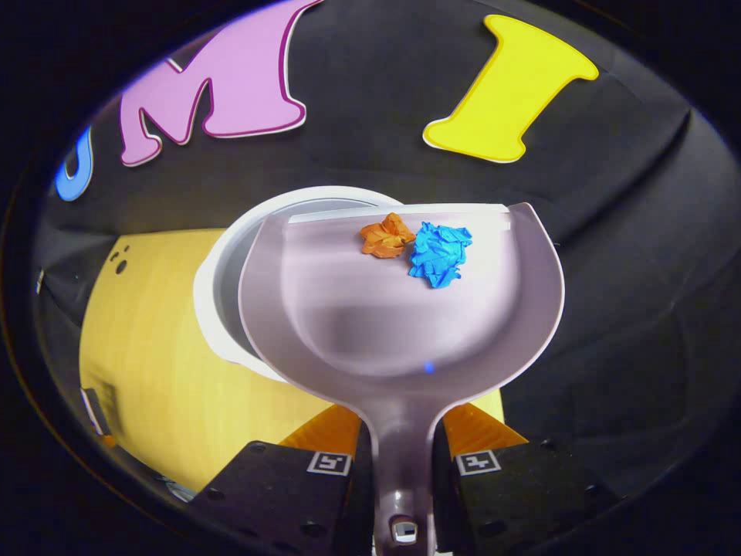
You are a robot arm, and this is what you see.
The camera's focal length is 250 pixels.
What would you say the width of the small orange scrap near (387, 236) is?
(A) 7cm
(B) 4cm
B
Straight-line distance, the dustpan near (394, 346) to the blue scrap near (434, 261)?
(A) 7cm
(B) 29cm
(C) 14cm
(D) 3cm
A
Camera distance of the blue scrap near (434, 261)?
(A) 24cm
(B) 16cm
B
